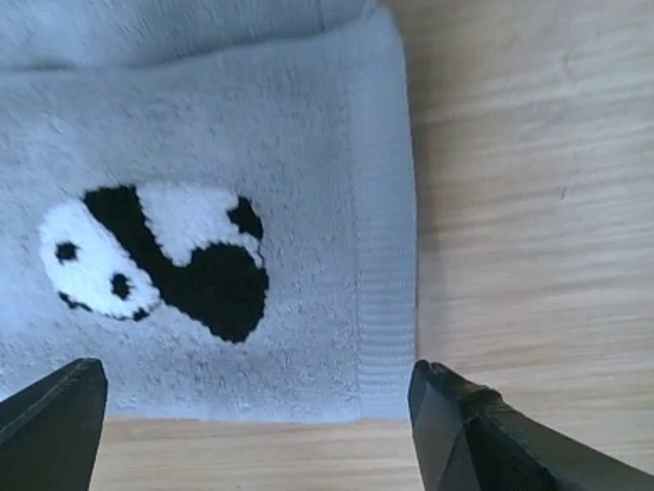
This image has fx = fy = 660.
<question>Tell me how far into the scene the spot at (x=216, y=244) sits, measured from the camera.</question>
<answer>17.8 cm</answer>
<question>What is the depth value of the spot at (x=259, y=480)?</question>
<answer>22.3 cm</answer>
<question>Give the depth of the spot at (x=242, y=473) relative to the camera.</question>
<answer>22.3 cm</answer>
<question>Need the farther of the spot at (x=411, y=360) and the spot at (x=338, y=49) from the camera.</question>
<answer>the spot at (x=411, y=360)</answer>
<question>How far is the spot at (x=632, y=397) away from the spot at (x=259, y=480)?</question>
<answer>12.1 cm</answer>
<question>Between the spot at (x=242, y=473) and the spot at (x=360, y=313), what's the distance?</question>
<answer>8.4 cm</answer>
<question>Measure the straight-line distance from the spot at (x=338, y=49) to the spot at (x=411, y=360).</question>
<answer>8.4 cm</answer>
